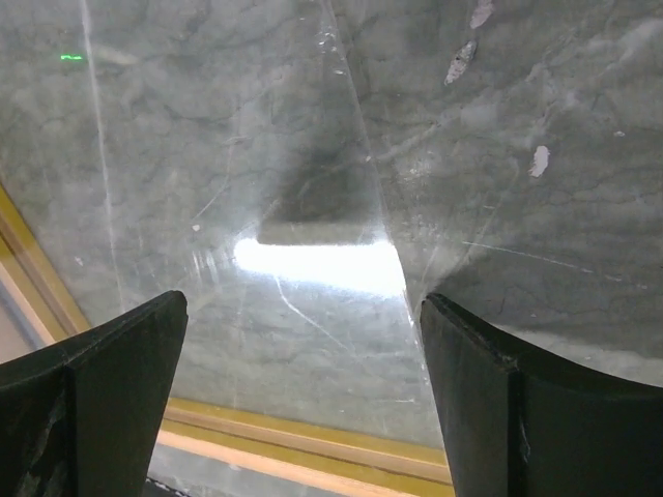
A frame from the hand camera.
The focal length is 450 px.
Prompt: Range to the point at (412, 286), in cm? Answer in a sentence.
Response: The camera sees the point at (412, 286) at a depth of 15.3 cm.

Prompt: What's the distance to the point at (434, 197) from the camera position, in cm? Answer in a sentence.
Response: Along the camera's viewing axis, the point at (434, 197) is 13.3 cm out.

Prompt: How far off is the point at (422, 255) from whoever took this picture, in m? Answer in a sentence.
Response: Looking through the camera, the point at (422, 255) is about 0.145 m away.

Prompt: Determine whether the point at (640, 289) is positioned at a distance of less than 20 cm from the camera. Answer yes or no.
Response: yes

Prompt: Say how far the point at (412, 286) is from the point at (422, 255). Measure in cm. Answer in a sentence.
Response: The distance from the point at (412, 286) to the point at (422, 255) is 1.3 cm.

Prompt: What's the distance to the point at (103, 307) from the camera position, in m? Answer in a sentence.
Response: In this image, the depth of the point at (103, 307) is roughly 0.253 m.

